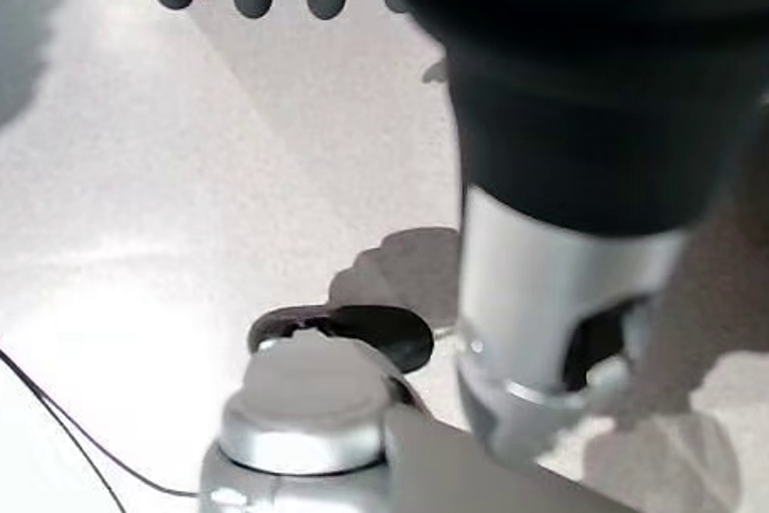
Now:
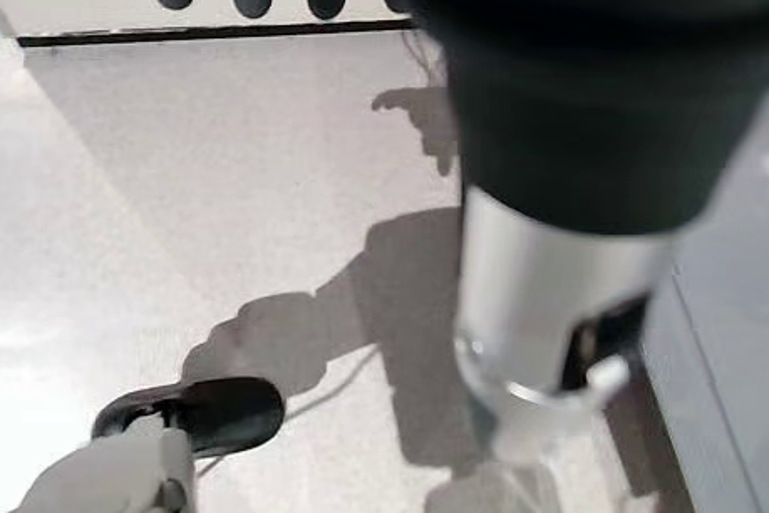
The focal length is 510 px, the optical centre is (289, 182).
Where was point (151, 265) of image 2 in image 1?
[297, 190]
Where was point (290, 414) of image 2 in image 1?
[438, 347]
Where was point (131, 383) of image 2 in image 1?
[281, 299]
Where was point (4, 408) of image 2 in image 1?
[165, 311]
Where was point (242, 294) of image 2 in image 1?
[385, 225]
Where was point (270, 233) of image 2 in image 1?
[417, 165]
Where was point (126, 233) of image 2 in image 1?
[272, 157]
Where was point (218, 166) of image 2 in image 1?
[364, 94]
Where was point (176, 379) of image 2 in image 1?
[324, 300]
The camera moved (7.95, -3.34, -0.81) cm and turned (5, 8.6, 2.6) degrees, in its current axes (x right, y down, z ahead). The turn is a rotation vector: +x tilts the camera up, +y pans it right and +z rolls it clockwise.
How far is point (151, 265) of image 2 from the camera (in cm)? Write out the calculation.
In image 1: (297, 190)
Lens distortion: small
With the camera's turn undone = (297, 190) rotated by (-5, -8.6, -2.6) degrees = (221, 236)
Shift in x = 221 − 151 = 70 px
Pixels from centre = 221 − 289 = -68 px
Depth = (focal length × move right − pixels from centre × move ahead) ÷ shift = (510 × 7.95 − (-68) × (-0.81)) ÷ 70 = (4054.5 − 55.08) ÷ 70 = 3999.42 ÷ 70 = 57.1 cm
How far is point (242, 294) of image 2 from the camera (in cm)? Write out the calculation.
In image 1: (385, 225)
Lens distortion: small
With the camera's turn undone = (385, 225) rotated by (-5, -8.6, -2.6) degrees = (311, 267)
Shift in x = 311 − 242 = 69 px
Pixels from centre = 311 − 289 = 22 px
Depth = (focal length × move right − pixels from centre × move ahead) ÷ shift = (510 × 7.95 − 22 × (-0.81)) ÷ 69 = (4054.5 − (-17.82)) ÷ 69 = 4072.32 ÷ 69 = 59.0 cm
